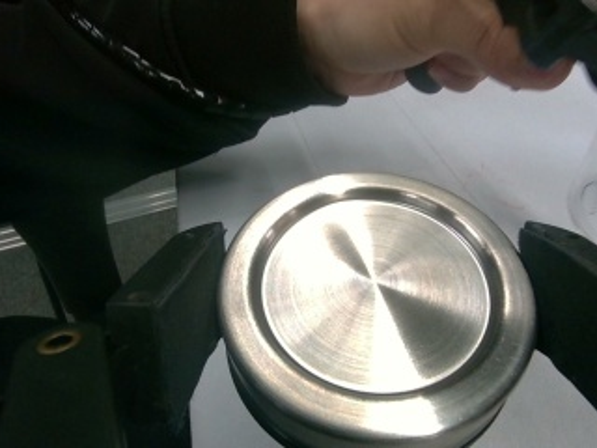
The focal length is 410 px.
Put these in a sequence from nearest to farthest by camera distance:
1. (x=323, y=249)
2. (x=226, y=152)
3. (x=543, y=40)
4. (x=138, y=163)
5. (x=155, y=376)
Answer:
(x=155, y=376)
(x=323, y=249)
(x=543, y=40)
(x=138, y=163)
(x=226, y=152)

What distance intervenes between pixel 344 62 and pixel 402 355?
0.509 ft

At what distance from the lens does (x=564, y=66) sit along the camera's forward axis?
13.3cm

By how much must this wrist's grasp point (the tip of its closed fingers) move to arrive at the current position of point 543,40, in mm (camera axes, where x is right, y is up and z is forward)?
(58, 65, 10)

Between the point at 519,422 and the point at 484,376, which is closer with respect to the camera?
the point at 484,376

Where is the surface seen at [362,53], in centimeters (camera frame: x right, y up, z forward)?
(2.9, 7.6, 17.8)

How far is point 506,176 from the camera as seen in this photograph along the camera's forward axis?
281 mm

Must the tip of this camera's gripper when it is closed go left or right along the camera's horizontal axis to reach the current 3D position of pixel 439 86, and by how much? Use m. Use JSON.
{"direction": "right", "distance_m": 0.052}

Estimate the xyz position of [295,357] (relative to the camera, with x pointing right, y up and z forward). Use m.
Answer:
(0.000, -0.024, 0.073)

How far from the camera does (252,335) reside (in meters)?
0.075

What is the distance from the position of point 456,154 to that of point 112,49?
0.236 m

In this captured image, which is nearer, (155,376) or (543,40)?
(155,376)

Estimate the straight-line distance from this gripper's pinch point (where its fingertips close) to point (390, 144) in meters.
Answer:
0.228

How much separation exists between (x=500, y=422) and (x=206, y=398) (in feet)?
0.454

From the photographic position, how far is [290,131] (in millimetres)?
347

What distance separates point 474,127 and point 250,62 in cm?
20.9

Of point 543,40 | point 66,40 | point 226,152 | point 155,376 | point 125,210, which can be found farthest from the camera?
point 125,210

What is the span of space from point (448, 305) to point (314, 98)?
160 millimetres

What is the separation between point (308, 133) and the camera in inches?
13.51

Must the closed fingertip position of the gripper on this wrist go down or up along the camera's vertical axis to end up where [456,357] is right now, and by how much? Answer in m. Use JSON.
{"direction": "down", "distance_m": 0.017}

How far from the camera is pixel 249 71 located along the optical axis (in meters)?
0.203

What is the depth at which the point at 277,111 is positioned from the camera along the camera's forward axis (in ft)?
0.736

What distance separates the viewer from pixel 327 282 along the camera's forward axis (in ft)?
0.267

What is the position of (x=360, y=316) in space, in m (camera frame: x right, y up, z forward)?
(0.012, -0.017, 0.076)

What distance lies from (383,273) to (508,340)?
0.085ft

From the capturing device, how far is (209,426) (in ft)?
0.633

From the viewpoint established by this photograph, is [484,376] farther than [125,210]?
No
